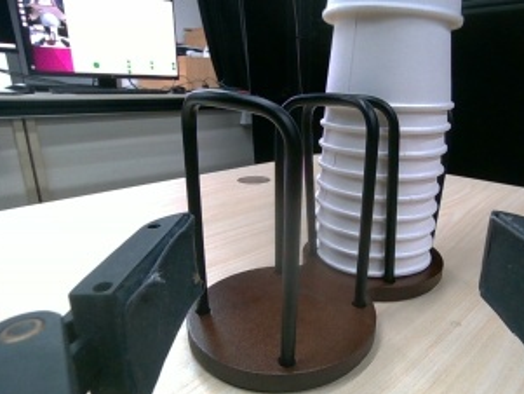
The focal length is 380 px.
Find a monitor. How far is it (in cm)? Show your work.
Pixel: (103, 39)
Opposite edges: (18, 42), (174, 42)
Apparent size = 174 - 18 = 156 px
Actual size: about 49.5 cm
Depth = focal length * actual size / apparent size = 380 * 49.5 / 156 = 120.6 cm
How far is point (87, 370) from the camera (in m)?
0.062
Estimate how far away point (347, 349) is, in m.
0.188
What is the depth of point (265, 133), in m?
1.632
